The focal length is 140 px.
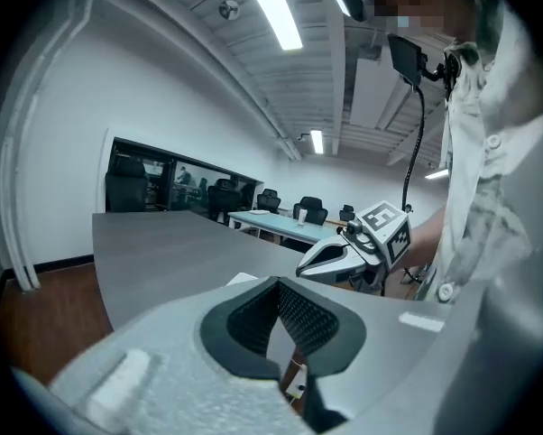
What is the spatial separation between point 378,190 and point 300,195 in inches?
86.49

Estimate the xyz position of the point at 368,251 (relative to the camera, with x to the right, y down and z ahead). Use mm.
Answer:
(147, 53, 178)

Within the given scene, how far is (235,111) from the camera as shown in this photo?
199.6 centimetres

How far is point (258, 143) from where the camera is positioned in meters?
2.893

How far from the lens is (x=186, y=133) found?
1.434 metres

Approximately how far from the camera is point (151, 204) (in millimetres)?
1520

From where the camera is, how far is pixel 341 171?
342.6cm

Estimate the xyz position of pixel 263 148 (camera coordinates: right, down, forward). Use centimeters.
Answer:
(-19.8, -173.3, 317.6)

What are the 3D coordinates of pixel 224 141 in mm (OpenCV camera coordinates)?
(-809, -1288, 2053)

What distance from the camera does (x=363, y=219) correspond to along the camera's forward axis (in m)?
0.205

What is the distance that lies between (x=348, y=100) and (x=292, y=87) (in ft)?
2.986

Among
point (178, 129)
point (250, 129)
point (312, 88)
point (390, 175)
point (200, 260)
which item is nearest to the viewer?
point (200, 260)

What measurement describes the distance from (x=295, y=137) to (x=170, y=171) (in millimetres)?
3161

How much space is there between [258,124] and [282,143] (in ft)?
2.337

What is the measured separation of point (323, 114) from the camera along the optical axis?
2.132m

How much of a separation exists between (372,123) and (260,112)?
1.822m

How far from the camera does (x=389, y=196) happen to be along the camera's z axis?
9.700ft

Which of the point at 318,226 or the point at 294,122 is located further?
the point at 294,122

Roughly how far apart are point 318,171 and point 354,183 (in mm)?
1067

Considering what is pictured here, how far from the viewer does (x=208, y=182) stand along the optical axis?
226.7 cm

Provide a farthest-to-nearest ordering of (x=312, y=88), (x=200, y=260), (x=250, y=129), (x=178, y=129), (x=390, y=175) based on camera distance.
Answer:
(x=390, y=175) → (x=250, y=129) → (x=312, y=88) → (x=178, y=129) → (x=200, y=260)

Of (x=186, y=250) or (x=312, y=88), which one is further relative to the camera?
(x=312, y=88)

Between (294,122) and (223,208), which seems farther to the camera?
(294,122)
